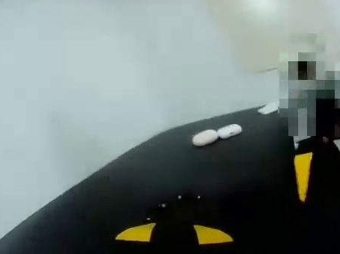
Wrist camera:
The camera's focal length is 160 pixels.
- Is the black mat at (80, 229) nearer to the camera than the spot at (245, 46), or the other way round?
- The black mat at (80, 229)
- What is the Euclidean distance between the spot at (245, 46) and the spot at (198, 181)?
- 64.2 cm
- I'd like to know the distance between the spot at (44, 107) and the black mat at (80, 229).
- 47.2 cm
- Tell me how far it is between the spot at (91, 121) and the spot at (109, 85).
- 20.5 cm
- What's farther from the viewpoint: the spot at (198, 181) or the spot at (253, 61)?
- The spot at (253, 61)
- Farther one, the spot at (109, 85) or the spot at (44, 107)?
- The spot at (109, 85)
